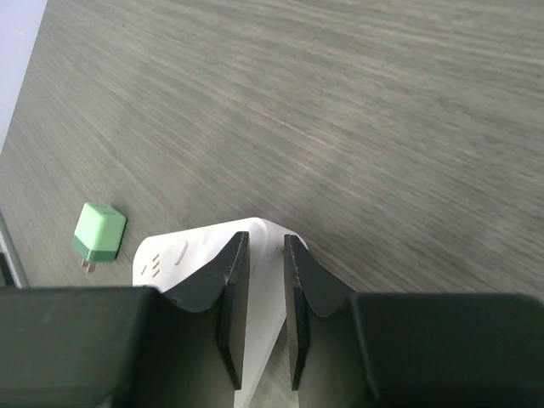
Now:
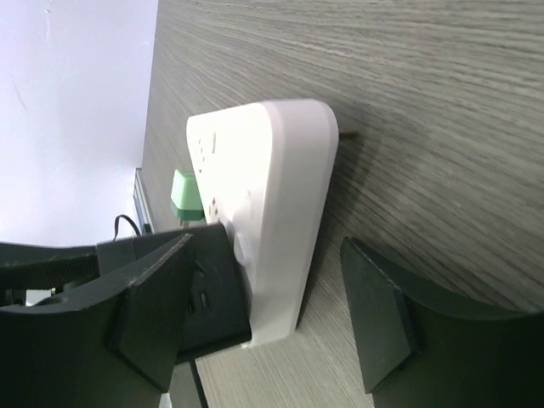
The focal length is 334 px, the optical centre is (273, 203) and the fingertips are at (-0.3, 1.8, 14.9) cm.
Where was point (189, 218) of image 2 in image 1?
[100, 259]
